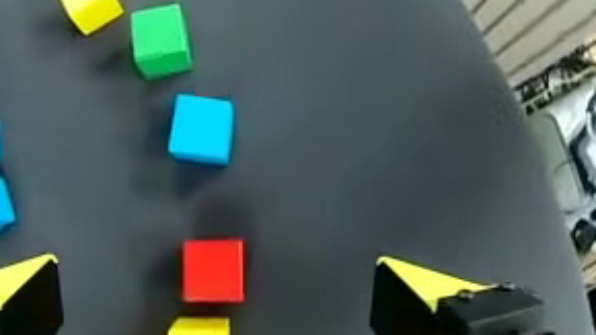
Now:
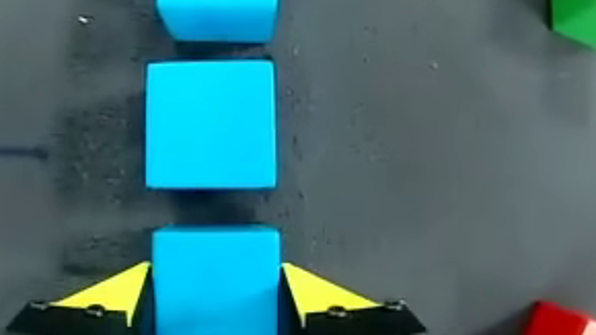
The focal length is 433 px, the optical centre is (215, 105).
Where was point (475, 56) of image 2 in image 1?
[96, 117]
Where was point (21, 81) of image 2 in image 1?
out of view
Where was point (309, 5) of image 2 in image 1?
[11, 131]
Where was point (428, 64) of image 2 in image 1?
[70, 135]
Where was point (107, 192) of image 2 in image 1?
out of view
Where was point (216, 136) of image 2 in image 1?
out of view
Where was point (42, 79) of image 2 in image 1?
out of view
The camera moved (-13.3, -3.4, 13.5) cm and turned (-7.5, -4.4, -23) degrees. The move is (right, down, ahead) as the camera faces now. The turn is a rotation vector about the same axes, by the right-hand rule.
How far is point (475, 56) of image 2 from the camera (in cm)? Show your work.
Same point in image 1: (96, 117)
Lens distortion: too large to triangulate
Depth by eye ≈ 12.8 cm
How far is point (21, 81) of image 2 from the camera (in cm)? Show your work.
Same point in image 1: out of view, so can't triangulate
Depth by eye ≈ 13.6 cm
